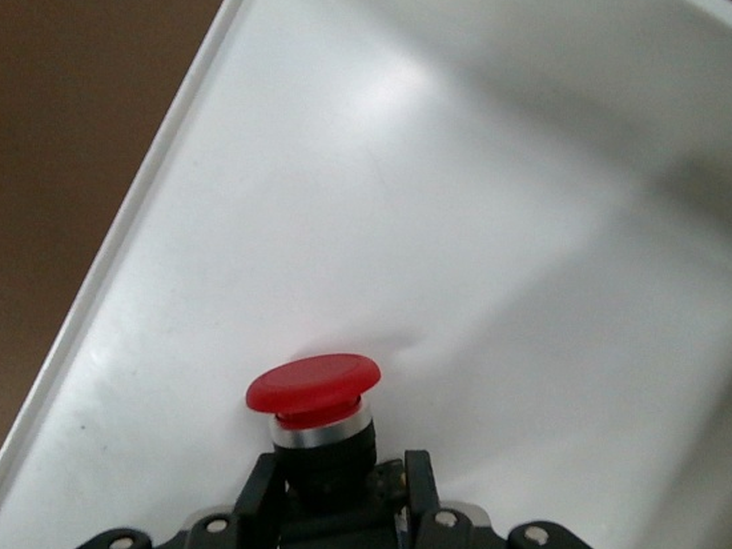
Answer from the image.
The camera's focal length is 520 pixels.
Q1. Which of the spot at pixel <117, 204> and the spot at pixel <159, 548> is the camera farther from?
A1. the spot at pixel <117, 204>

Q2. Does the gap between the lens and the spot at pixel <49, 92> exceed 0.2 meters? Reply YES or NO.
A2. YES

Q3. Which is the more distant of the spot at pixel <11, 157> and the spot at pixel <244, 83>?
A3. the spot at pixel <11, 157>

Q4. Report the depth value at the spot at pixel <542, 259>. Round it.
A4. about 0.17 meters

